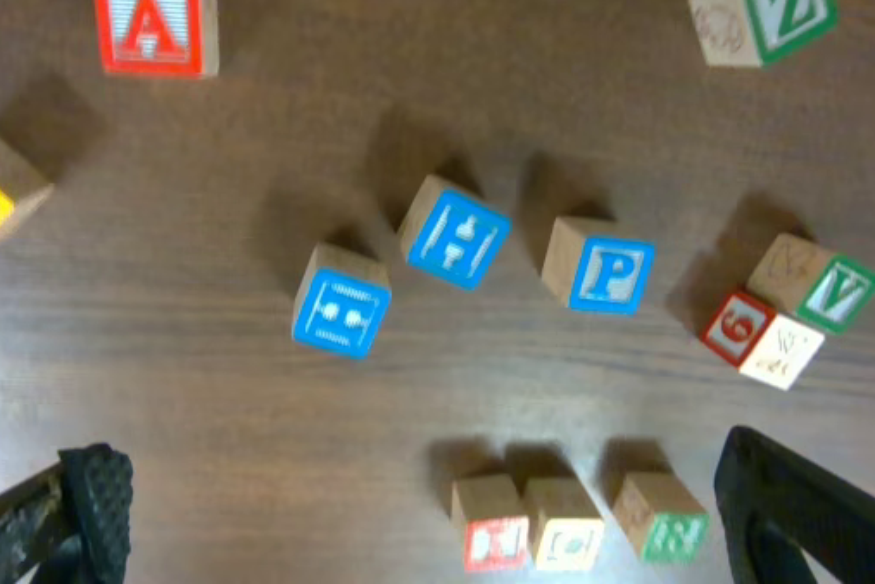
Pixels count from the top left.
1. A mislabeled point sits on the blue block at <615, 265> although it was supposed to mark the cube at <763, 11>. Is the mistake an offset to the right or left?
left
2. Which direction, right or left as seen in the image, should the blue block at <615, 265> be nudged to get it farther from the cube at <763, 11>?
left
